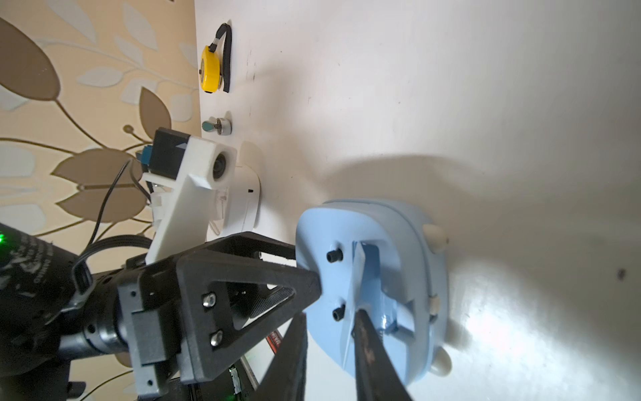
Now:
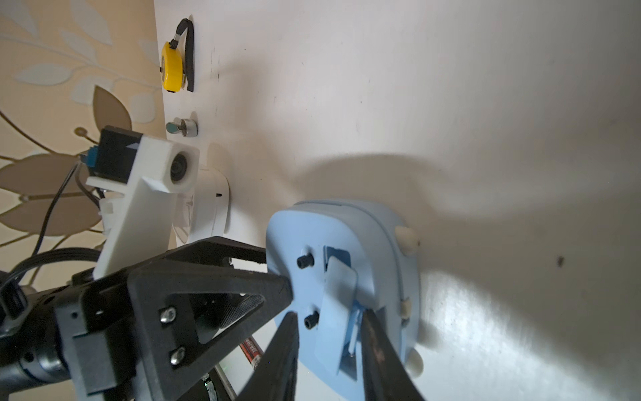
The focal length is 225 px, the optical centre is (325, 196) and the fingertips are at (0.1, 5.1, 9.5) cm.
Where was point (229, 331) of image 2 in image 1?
[262, 320]
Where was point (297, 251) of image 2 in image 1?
[327, 246]
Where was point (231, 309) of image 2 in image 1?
[260, 301]
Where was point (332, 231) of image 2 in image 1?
[362, 228]
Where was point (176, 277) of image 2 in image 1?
[217, 266]
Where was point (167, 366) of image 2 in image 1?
[207, 347]
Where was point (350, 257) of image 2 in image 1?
[379, 252]
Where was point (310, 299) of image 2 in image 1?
[338, 293]
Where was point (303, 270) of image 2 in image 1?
[333, 264]
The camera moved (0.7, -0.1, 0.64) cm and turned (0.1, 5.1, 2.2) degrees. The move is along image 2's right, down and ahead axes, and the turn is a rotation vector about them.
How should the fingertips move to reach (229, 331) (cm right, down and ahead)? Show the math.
Same point in image 1: (262, 320)
Lens distortion: small
Corrected for the turn = (262, 320) rotated by (-0.1, -5.1, -2.2) degrees = (245, 327)
Disparity in x = 245 - 229 = 16 px
Pixels from centre = 245 - 325 = -80 px
Depth = (focal length * move right - pixels from centre * move ahead) / disparity = (225 * 0.7 - (-80) * 0.64) / 16 = (157.5 - (-51.2)) / 16 = 208.7 / 16 = 13.0 cm
Right of the camera ≈ -5.6 cm
Down from the camera ≈ 7.3 cm
From the fingertips = (right, down, depth) - fingertips = (-5.6, 7.3, 13.0) - (0.1, 5.1, 9.5) = (-5.7, 2.2, 3.5) cm
Is that point where the fingertips would close? no
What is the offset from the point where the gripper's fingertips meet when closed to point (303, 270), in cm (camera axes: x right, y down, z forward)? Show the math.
Same point in image 1: (333, 264)
Lens distortion: small
Corrected for the turn = (333, 264) rotated by (-0.1, -5.1, -2.2) degrees = (316, 264)
Disparity in x = 316 - 303 = 13 px
Pixels from centre = 316 - 325 = -9 px
Depth = (focal length * move right - pixels from centre * move ahead) / disparity = (225 * 0.7 - (-9) * 0.64) / 13 = (157.5 - (-5.76)) / 13 = 163.26 / 13 = 12.6 cm
Right of the camera ≈ -1.2 cm
Down from the camera ≈ 3.9 cm
From the fingertips = (right, down, depth) - fingertips = (-1.2, 3.9, 12.6) - (0.1, 5.1, 9.5) = (-1.3, -1.2, 3.1) cm
Is that point where the fingertips would close? no
